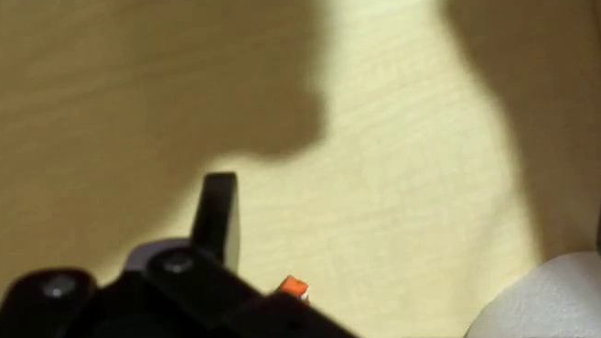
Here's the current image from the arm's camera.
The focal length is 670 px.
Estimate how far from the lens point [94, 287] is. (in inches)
It's about 4.3 inches away.
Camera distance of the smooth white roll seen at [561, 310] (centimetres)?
It's roughly 45.5 centimetres from the lens.
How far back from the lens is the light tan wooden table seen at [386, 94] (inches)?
The camera is 16.3 inches from the light tan wooden table seen at [386, 94].
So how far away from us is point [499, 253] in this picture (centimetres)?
About 48.1 centimetres.
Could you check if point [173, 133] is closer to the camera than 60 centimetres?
Yes
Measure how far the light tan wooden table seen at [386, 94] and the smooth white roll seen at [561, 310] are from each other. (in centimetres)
I'd say 18.9 centimetres.
